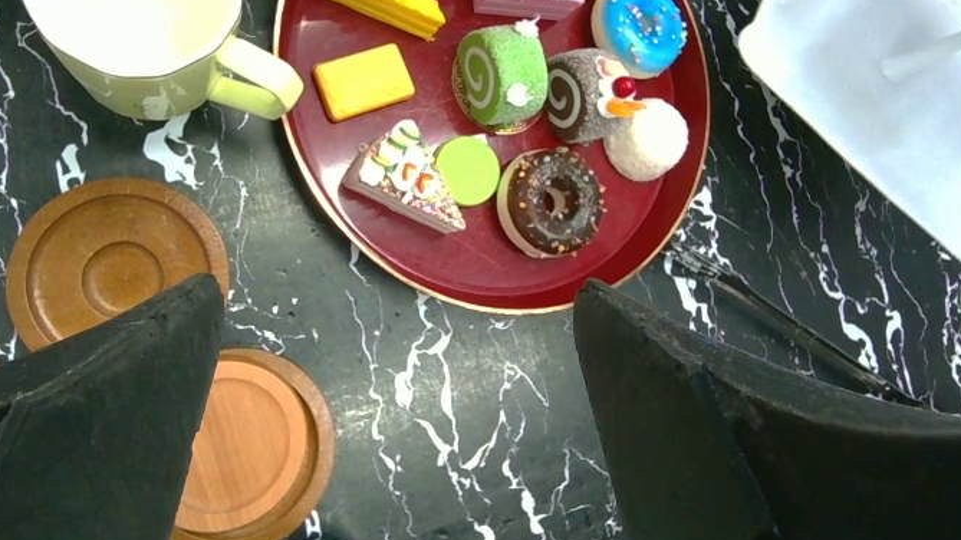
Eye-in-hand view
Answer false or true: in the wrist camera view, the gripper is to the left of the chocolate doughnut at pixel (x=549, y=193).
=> true
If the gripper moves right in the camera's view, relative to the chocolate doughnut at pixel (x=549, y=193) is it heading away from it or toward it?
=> toward it
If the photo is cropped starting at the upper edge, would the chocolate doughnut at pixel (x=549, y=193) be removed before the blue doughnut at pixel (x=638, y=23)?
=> no
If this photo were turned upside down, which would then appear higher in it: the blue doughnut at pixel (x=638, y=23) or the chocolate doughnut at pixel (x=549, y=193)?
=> the chocolate doughnut
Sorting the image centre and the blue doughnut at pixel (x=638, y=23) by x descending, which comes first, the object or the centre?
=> the object
